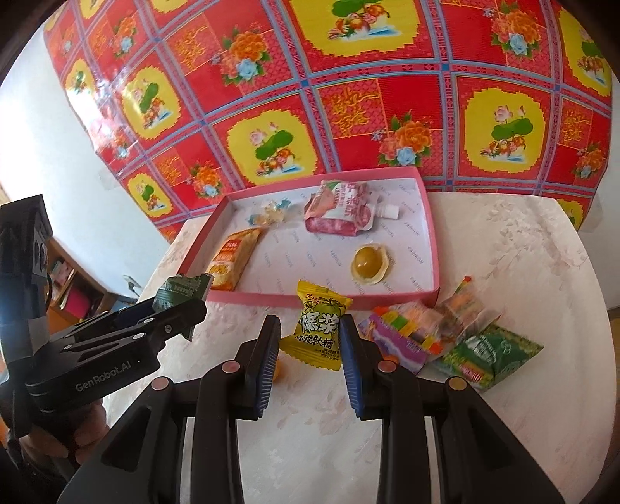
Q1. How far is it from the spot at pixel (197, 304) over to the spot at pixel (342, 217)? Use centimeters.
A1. It's about 15.9 cm.

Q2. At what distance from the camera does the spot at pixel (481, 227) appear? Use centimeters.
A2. Looks like 20.7 cm.

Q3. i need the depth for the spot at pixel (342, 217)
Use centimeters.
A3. Looks like 23.6 cm.

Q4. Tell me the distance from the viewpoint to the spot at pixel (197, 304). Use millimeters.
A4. Close to 154 mm.

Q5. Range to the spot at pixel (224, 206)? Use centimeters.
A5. Close to 34.8 cm.

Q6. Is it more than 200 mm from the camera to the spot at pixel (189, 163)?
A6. yes

